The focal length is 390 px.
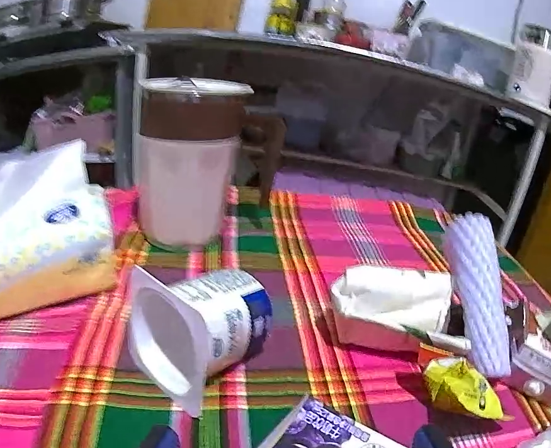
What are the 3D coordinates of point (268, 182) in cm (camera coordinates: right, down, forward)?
(-0.6, -3.8, 35.4)

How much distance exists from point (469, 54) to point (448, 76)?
301 millimetres

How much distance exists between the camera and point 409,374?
0.217 meters

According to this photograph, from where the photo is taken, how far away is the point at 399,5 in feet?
3.719

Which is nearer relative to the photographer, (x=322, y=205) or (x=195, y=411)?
(x=195, y=411)

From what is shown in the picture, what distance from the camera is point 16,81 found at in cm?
88.8

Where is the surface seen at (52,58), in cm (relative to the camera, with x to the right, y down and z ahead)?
(-53.2, -44.2, 77.5)

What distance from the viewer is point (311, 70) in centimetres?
117.8

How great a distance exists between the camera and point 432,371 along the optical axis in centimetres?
18.7

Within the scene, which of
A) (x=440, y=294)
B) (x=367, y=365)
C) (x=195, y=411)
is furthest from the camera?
(x=440, y=294)

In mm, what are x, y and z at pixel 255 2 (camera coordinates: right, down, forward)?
(-73, -749, 1141)

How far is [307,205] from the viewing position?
17.29 inches

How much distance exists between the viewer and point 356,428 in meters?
0.135

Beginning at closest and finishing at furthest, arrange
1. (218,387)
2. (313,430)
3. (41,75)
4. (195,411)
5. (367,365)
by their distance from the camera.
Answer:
(313,430)
(195,411)
(218,387)
(367,365)
(41,75)

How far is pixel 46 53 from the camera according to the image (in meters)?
0.813

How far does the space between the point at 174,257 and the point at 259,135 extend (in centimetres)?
94.4

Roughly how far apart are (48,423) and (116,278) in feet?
0.394

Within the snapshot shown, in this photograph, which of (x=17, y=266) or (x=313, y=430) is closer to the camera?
(x=313, y=430)

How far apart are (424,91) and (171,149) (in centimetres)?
104.6

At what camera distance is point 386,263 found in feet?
1.138

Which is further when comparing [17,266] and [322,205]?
[322,205]

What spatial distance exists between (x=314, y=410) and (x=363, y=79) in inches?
50.28

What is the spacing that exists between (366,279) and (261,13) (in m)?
1.182
